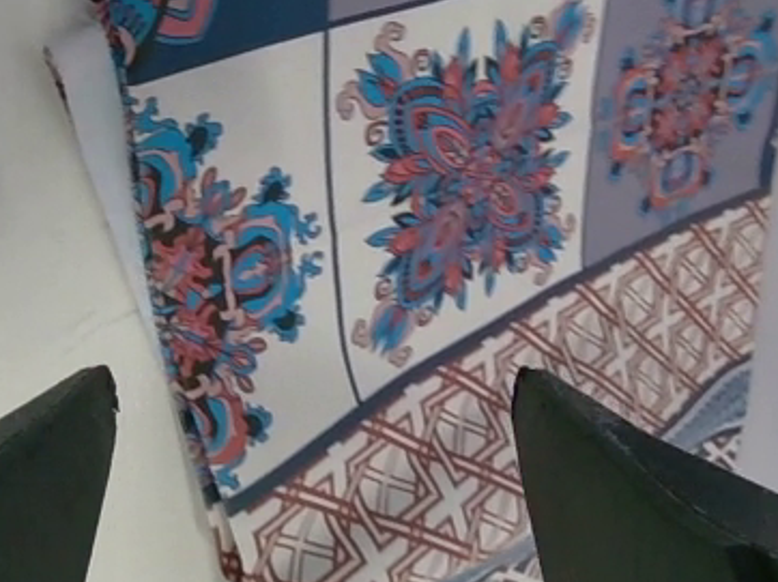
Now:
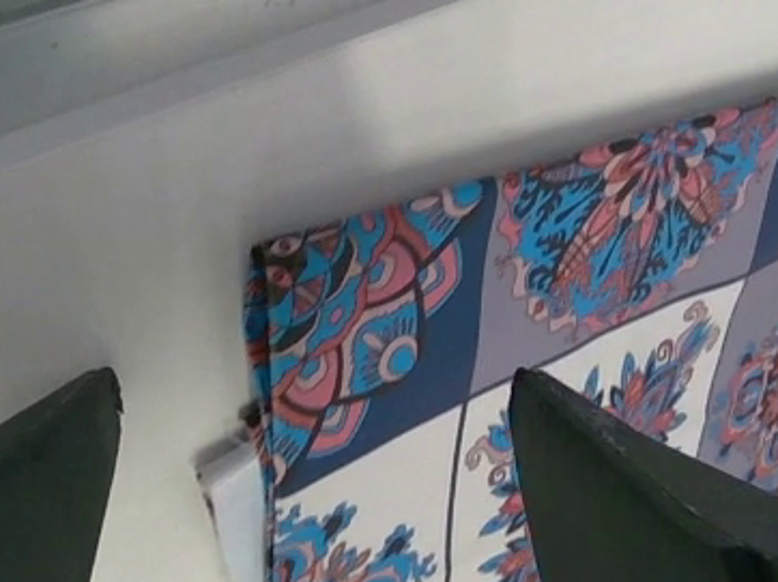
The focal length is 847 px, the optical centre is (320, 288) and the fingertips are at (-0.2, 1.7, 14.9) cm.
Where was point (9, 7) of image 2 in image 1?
out of view
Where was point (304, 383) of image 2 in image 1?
out of view
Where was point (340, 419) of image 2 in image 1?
[188, 4]
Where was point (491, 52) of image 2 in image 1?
out of view
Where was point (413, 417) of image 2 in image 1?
[271, 30]
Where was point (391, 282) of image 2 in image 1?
out of view
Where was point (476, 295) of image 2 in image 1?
out of view
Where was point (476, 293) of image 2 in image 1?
out of view
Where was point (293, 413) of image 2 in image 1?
out of view
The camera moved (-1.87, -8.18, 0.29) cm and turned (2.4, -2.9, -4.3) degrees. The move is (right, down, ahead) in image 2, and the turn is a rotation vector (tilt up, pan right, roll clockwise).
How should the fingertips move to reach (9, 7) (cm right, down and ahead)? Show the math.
Same point in image 1: out of view, so can't triangulate
Depth ≈ 13.2 cm
Right of the camera = (x - centre x) × depth / focal length = (9 - 320) × 13.2 / 847 = -4.8 cm
Down from the camera = (y - centre y) × depth / focal length = (7 - 288) × 13.2 / 847 = -4.4 cm
From the fingertips = (right, down, depth) - fingertips = (-4.8, -4.4, 13.2) - (-0.2, 1.7, 14.9) = (-4.6, -6.1, -1.7) cm
Would the fingertips close on that exact spot? no
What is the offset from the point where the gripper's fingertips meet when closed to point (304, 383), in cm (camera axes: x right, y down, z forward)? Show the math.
Same point in image 1: out of view, so can't triangulate
Depth ≈ 16.7 cm
Right of the camera = (x - centre x) × depth / focal length = (304 - 320) × 16.7 / 847 = -0.3 cm
Down from the camera = (y - centre y) × depth / focal length = (383 - 288) × 16.7 / 847 = 1.9 cm
From the fingertips = (right, down, depth) - fingertips = (-0.3, 1.9, 16.7) - (-0.2, 1.7, 14.9) = (-0.1, 0.2, 1.8) cm
Would the fingertips close on that exact spot? maybe
